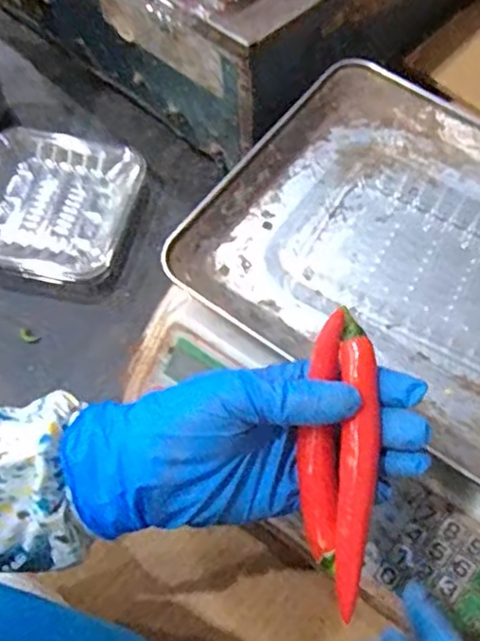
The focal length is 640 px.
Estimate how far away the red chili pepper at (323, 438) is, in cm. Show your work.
Endpoints: (328, 318), (318, 563)
True span ≈ 12.1 cm
Span in the image = sqrt((328 - 318)^2 + (563 - 318)^2) = 245 px
Depth = focal length * true span / span in the image = 640 * 12.1 / 245 = 31.6 cm
